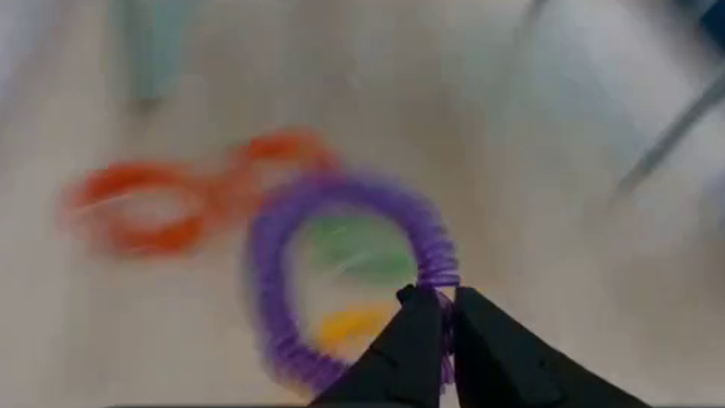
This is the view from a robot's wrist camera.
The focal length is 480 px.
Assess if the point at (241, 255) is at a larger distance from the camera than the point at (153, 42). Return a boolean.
False
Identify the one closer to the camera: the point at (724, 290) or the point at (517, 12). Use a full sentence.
From the camera's viewpoint, the closer of the point at (724, 290) and the point at (517, 12) is the point at (724, 290).
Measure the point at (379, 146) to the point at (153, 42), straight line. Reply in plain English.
Straight-line distance, the point at (379, 146) to the point at (153, 42): 0.13 metres.
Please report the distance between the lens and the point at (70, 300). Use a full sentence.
The image puts the point at (70, 300) at a depth of 0.17 metres.
